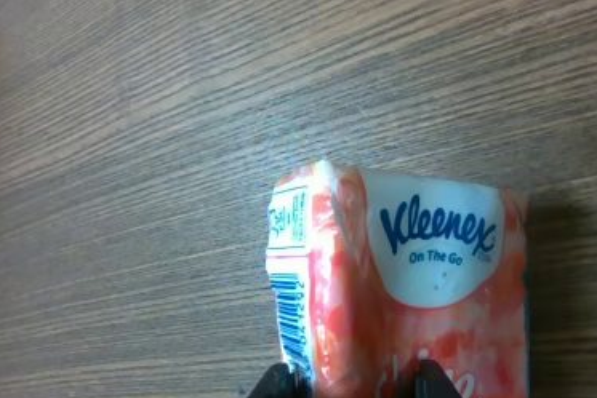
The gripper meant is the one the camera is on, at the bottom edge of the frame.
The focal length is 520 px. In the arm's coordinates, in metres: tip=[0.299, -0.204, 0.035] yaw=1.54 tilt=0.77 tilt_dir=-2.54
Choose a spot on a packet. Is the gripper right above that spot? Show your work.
Packet: pixel (397, 261)
Spot straight below the gripper: (353, 392)
Gap right in the image: about 0.011 m
Gap up in the image: about 0.023 m
Image right, in the arm's axes = (cos(yaw), sin(yaw)) = (cos(1.54), sin(1.54)) = (0.031, 1.000)
Image up, in the arm's axes = (-sin(yaw), cos(yaw)) = (-1.000, 0.031)
Move = gap right * image right + gap up * image up = 0.011 * (0.031, 1.000) + 0.023 * (-1.000, 0.031) = (-0.023, 0.012) m
New position = tip + move = (0.299, -0.204) + (-0.023, 0.012) = (0.276, -0.192) m
Distance to move = sqrt((-0.023)^2 + 0.012^2) = 0.026 m
Lined up (within 0.02 m)? 0.026 >= 0.02, so no
